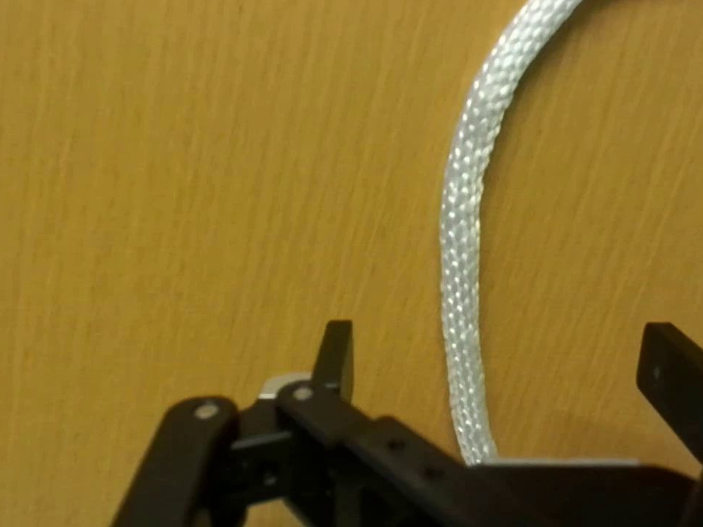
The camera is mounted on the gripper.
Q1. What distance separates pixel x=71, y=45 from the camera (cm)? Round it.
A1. Around 17cm.

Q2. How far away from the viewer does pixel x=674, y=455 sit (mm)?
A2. Somewhere near 206mm.

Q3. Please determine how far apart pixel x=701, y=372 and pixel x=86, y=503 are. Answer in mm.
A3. It's about 216mm.

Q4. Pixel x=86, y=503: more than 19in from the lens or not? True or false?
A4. False.

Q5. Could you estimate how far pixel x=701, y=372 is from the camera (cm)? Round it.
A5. 12cm or so.

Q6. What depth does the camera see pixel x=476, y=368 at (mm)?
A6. 191mm, roughly.

